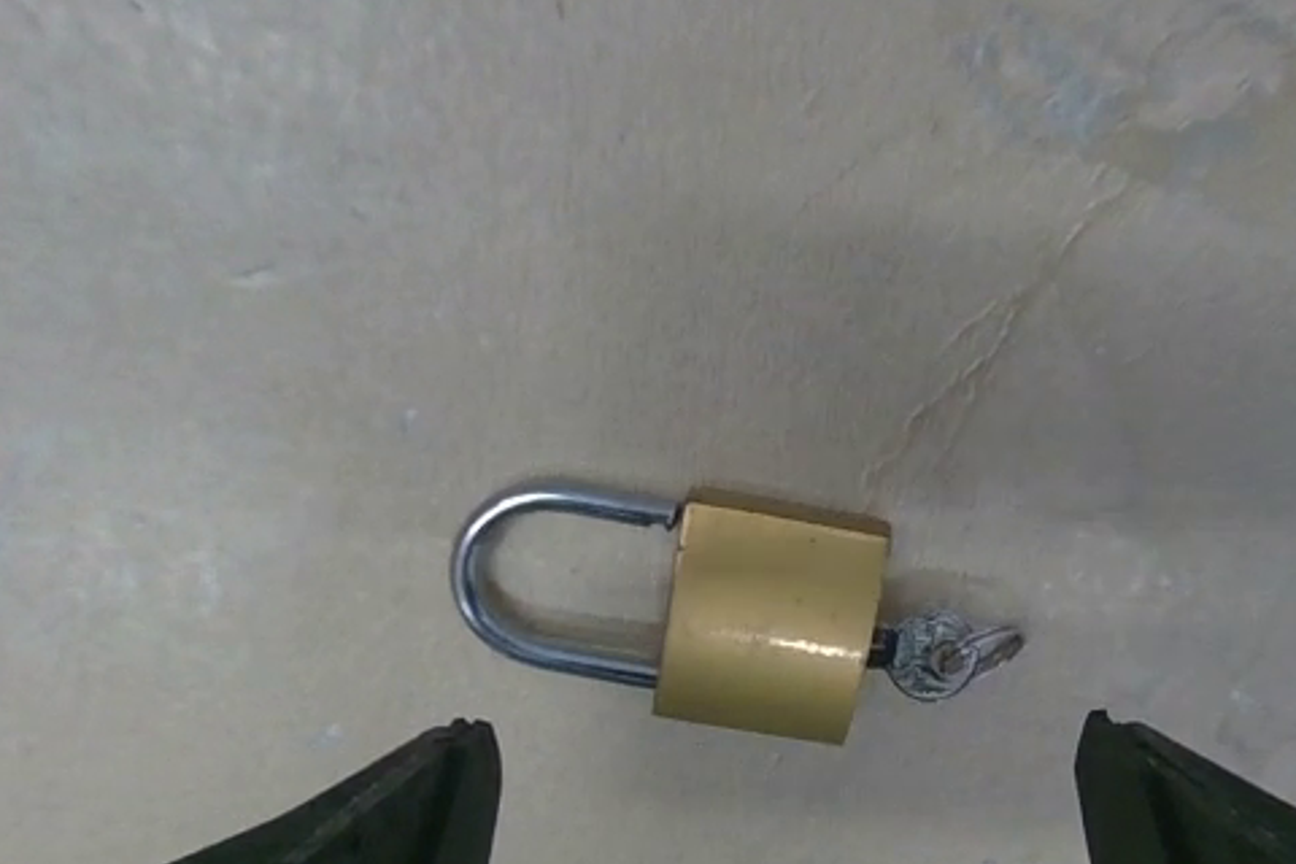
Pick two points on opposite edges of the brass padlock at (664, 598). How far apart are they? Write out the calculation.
Actual size ~ 9.0 cm
Edge pixels: (451, 563), (1008, 656)
Size in the image = sqrt((1008 - 451)**2 + (656 - 563)**2) = 565 px
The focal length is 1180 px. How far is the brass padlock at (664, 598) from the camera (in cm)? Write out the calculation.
Distance = focal length * actual size / size in the image = 1180 * 9.0 / 565 = 18.8 cm
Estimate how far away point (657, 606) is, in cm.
18.9
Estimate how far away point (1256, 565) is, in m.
0.19
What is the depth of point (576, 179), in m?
0.16
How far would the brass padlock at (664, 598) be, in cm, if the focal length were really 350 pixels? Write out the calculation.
Distance = focal length * actual size / size in the image = 350 * 9.0 / 565 = 5.6 cm
